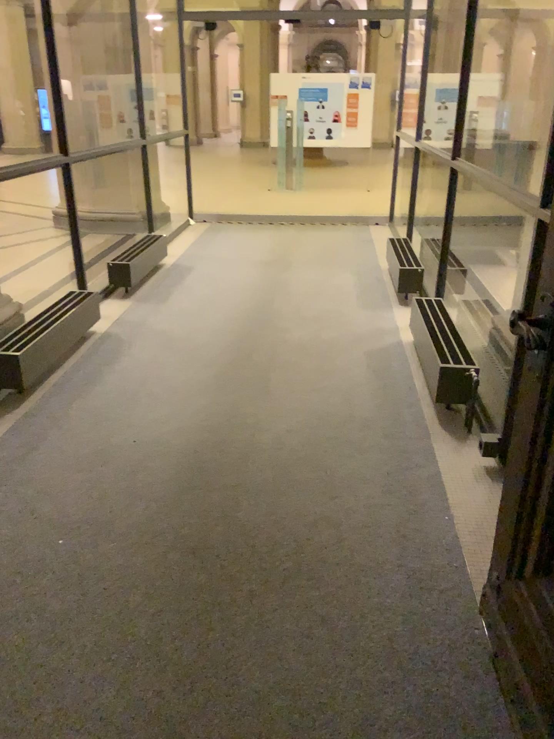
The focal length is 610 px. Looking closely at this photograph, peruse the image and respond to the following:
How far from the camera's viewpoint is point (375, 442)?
9.82ft

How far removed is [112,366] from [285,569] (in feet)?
6.84

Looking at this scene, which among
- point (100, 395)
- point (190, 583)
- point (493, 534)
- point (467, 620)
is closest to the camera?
point (493, 534)

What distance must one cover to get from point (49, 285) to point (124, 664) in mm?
3493

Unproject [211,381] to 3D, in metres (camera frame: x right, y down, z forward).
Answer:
(-0.39, 0.12, 3.64)

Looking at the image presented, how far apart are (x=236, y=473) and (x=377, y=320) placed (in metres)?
2.18

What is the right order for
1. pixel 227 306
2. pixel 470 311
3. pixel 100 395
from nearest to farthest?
pixel 100 395 → pixel 470 311 → pixel 227 306

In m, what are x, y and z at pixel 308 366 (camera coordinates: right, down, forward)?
(0.20, 0.03, 3.81)

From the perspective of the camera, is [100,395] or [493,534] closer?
[493,534]

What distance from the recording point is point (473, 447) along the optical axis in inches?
117

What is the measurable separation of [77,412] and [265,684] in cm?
195

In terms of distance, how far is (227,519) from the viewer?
7.99 feet

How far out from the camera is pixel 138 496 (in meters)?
2.58

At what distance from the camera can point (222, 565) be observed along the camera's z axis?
86.2 inches

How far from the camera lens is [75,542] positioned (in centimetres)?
230

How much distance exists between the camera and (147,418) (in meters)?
3.21

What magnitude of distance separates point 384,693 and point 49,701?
0.94 metres

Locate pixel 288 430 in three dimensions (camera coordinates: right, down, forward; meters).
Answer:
(0.06, 0.35, 3.09)

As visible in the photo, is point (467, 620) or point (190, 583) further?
point (190, 583)

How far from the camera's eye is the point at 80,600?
80.1 inches

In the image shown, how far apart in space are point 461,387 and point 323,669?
1.76 meters

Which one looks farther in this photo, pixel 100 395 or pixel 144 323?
pixel 144 323

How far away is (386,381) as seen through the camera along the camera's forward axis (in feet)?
11.9
